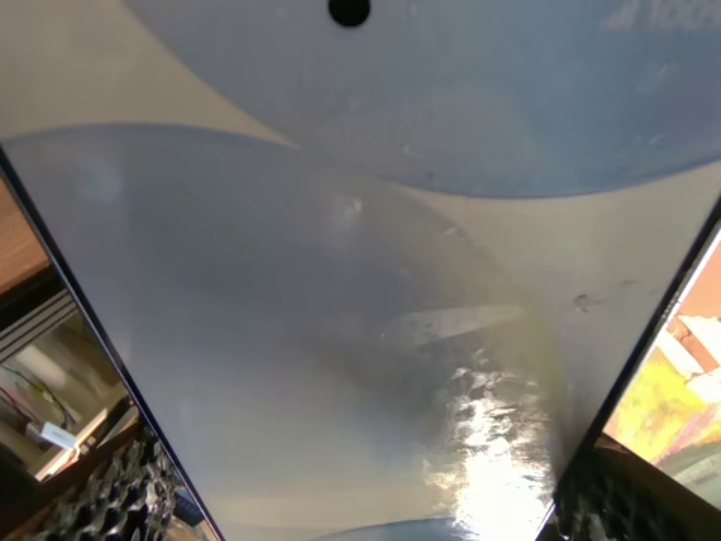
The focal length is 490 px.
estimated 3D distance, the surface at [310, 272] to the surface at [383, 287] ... 10 millimeters
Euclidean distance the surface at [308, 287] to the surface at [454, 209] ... 21 millimeters
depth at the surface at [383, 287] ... 62 millimeters
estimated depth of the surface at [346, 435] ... 78 millimeters
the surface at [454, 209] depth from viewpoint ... 56 millimeters
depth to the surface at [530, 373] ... 69 millimeters
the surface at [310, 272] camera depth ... 62 millimeters
